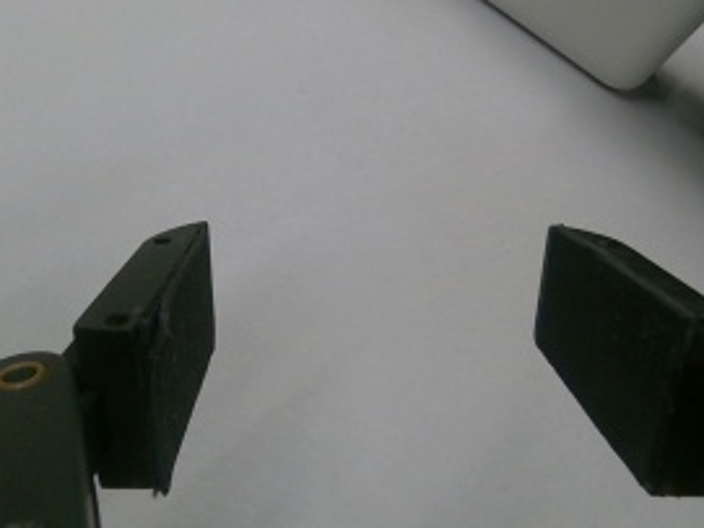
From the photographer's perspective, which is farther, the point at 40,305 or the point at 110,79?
the point at 110,79

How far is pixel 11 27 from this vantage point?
0.740ft

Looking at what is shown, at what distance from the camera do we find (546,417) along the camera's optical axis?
0.206 meters

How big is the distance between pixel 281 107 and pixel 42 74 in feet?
0.323

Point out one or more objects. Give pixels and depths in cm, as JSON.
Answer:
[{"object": "white tray", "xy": [598, 11], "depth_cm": 33.7}]

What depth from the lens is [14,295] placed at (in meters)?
0.164

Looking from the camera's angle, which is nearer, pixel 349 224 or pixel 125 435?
pixel 125 435

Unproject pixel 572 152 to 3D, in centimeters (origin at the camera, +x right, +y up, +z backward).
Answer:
(11.9, 6.0, -31.0)

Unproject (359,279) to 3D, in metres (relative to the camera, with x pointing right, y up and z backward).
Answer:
(0.003, -0.006, -0.213)

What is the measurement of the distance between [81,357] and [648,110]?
0.387 metres

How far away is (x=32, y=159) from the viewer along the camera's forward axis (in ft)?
0.632

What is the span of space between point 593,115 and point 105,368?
337 mm

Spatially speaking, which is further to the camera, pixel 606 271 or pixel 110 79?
pixel 110 79

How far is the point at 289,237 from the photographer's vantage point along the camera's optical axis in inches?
8.36

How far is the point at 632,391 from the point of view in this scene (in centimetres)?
8.6

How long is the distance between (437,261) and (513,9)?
223 mm

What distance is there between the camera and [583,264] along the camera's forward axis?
99 millimetres

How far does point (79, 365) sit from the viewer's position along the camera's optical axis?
2.82 inches
